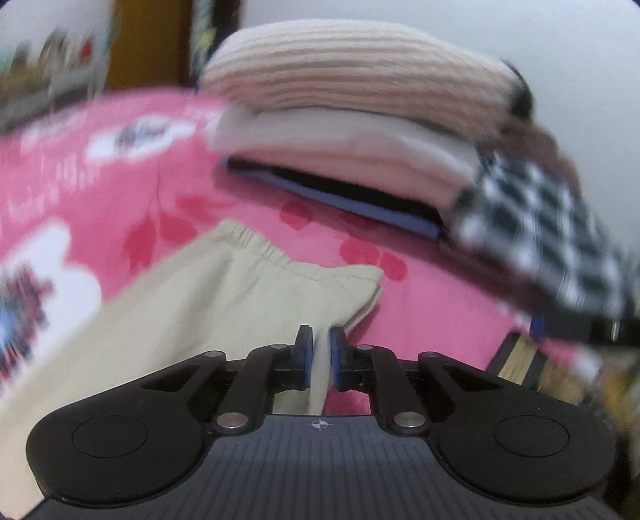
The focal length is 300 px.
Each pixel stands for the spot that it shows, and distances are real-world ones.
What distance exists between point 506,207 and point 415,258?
101mm

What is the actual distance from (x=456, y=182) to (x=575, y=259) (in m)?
0.146

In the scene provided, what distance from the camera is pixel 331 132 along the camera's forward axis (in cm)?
24.5

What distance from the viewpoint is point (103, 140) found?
42.8 centimetres

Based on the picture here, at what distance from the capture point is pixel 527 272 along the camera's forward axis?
0.702ft

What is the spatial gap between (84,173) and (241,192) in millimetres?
259

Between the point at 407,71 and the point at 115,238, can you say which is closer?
the point at 407,71

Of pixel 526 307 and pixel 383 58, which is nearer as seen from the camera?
pixel 383 58

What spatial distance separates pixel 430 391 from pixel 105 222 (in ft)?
1.047

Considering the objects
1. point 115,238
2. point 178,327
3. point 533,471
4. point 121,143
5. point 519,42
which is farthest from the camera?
point 519,42

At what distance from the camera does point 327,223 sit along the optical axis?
29.8cm

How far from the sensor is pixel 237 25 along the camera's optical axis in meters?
1.376

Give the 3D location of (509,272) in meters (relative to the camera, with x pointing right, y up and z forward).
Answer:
(0.167, -0.008, 0.228)

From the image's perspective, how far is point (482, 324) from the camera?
0.696ft

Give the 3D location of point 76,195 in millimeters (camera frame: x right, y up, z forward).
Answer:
(-311, 85, 278)

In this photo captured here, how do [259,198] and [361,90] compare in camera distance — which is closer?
[361,90]

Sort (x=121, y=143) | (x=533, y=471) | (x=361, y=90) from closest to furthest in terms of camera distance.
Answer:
(x=533, y=471) → (x=361, y=90) → (x=121, y=143)

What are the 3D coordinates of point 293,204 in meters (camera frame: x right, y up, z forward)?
(-0.030, 0.064, 0.320)

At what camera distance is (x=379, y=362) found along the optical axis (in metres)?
0.092

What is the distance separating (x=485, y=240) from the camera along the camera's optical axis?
229 millimetres

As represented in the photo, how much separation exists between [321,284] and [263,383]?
131 mm

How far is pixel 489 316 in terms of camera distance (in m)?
0.220

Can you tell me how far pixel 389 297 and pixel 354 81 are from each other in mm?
174
